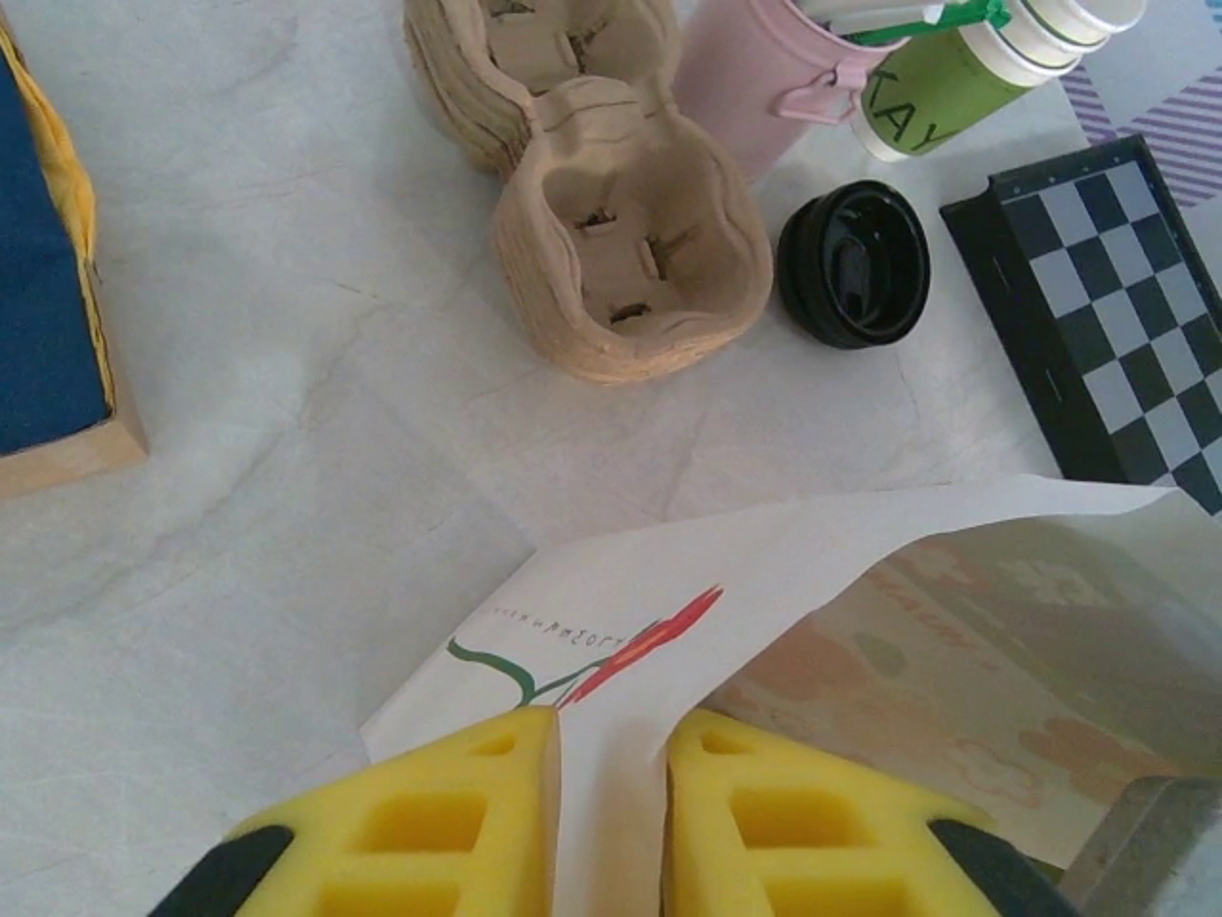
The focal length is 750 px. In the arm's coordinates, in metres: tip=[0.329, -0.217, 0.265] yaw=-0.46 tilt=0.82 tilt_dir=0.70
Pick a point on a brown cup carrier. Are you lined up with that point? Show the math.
Brown cup carrier: at (634, 253)
Spot straight below the gripper: (372, 699)
Gap right in the picture ~ 0.100 m
Gap up in the picture ~ 0.200 m
Picture right, in the arm's axes = (cos(yaw), sin(yaw)) = (cos(-0.46), sin(-0.46)) = (0.896, -0.444)
Picture up, in the arm's axes = (-sin(yaw), cos(yaw)) = (0.444, 0.896)
Move = gap right * picture right + gap up * picture up = 0.100 * (0.896, -0.444) + 0.200 * (0.444, 0.896) = (0.178, 0.135) m
Goal = tip + move = (0.329, -0.217) + (0.178, 0.135) = (0.507, -0.082) m
Distance to move = sqrt(0.178**2 + 0.135**2) = 0.223 m
Lined up (within 0.02 m)? 0.223 >= 0.02, so no
